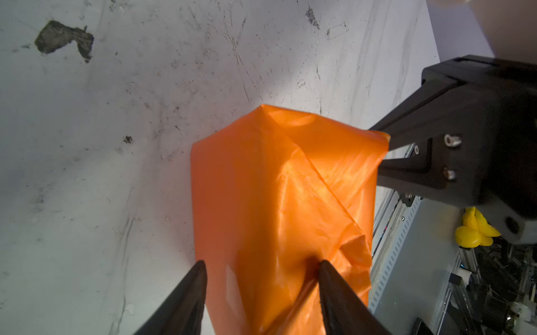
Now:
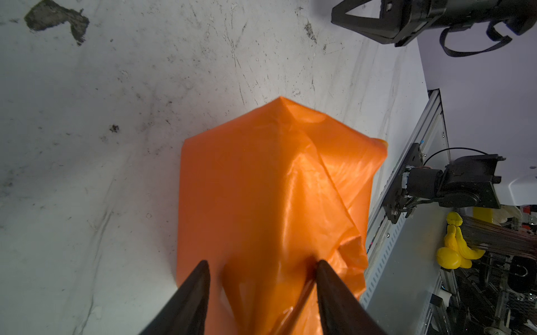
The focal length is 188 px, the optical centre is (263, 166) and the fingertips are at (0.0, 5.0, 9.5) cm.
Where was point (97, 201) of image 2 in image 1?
[119, 209]
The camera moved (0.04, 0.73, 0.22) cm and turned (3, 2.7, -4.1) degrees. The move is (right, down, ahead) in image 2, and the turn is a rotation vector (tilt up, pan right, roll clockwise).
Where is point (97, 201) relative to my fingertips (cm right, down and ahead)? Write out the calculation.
Same point in image 1: (119, 209)
Lens distortion: small
With the camera's turn undone = (119, 209) rotated by (-3, -2.7, 4.1) degrees = (99, 210)
Shift in y = 210 - 201 = 9 px, too small to triangulate
Depth by eye ≈ 14.6 cm
Right of the camera = (x - centre x) * depth / focal length = (97 - 263) * 14.6 / 188 = -12.9 cm
Down from the camera = (y - centre y) * depth / focal length = (201 - 166) * 14.6 / 188 = 2.7 cm
From the fingertips = (right, down, depth) - fingertips = (-12.9, 2.7, 14.6) - (0.0, 5.0, 9.5) = (-12.9, -2.3, 5.1) cm
Between the fingers? no
